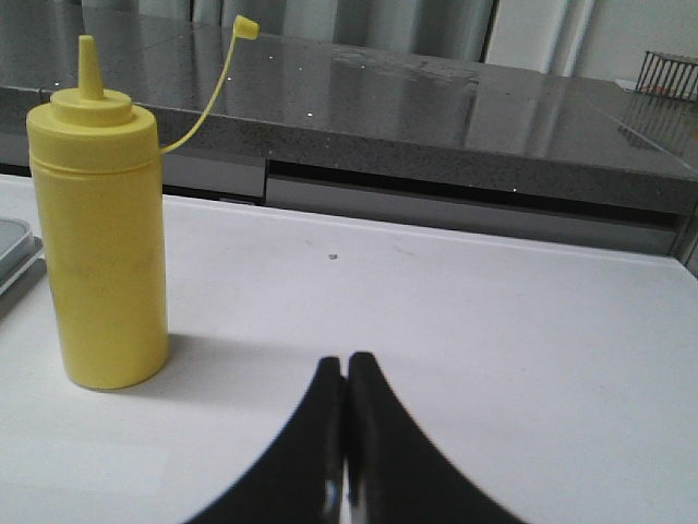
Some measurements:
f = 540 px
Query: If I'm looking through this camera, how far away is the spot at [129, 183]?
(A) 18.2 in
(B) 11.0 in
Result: B
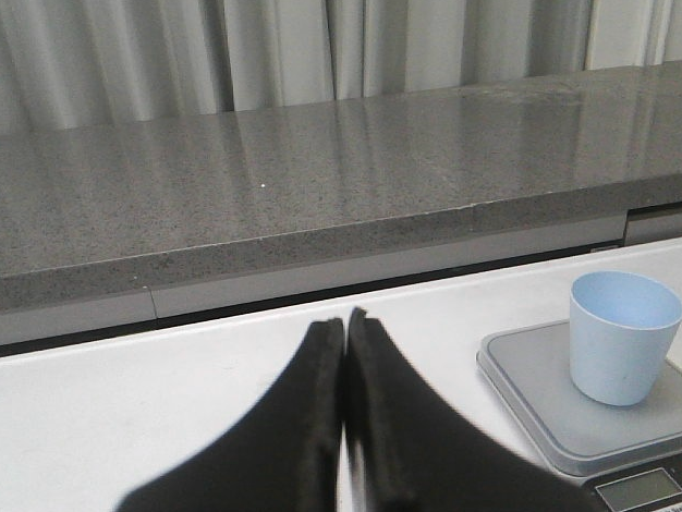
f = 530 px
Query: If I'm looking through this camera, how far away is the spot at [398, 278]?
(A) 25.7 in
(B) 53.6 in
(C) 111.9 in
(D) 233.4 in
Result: A
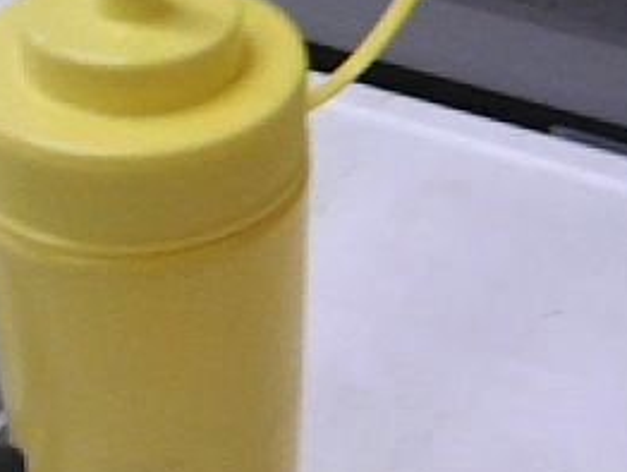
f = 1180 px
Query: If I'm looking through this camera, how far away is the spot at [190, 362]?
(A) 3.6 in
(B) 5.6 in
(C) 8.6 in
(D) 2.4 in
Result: C
